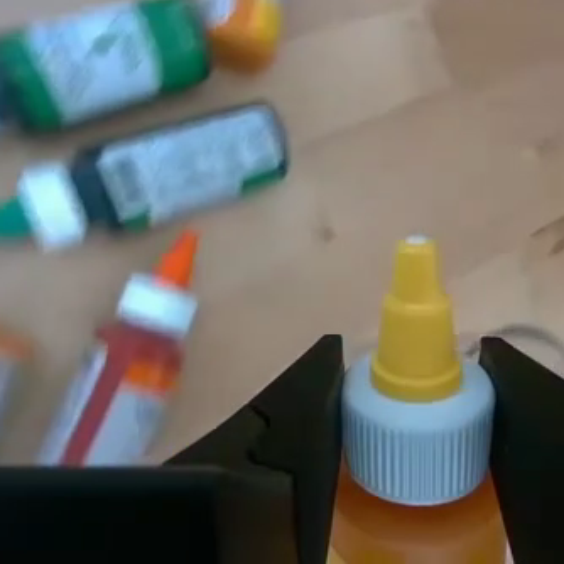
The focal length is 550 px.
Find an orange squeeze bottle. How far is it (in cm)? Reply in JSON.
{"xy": [414, 412], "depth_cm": 8.3}
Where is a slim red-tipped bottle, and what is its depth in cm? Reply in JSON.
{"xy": [132, 345], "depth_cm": 19.8}
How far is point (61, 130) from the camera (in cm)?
21.8
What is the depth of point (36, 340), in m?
0.21
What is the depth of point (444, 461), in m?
0.08
